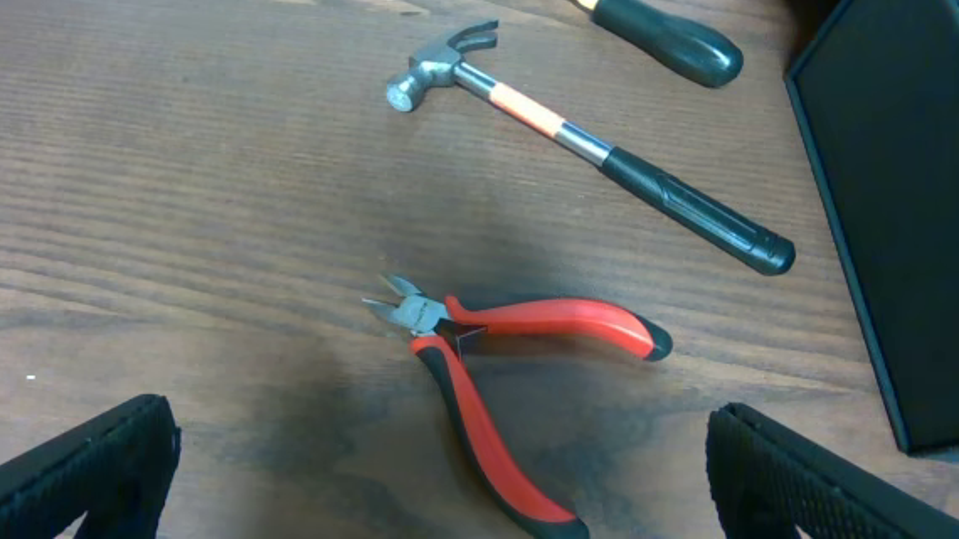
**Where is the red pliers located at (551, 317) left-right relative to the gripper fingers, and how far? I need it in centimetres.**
Right 3.8 cm.

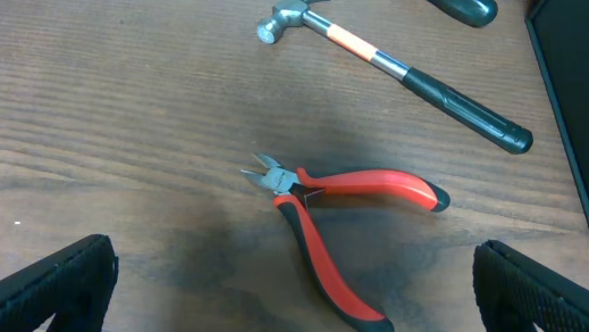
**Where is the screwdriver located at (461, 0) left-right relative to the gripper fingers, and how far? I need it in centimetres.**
Right 11.5 cm.

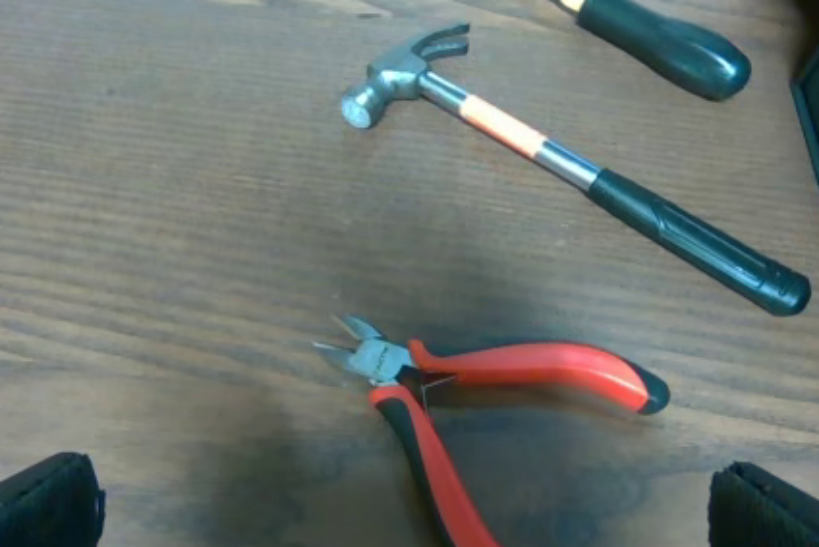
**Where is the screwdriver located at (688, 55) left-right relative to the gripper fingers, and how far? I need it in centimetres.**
Right 11.5 cm.

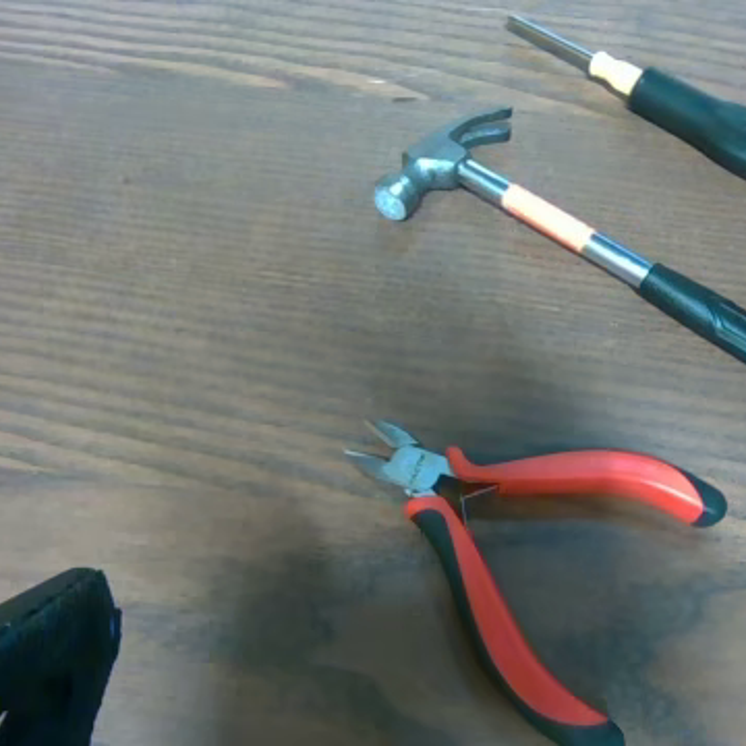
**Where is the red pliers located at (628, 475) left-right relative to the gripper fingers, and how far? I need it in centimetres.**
Right 5.2 cm.

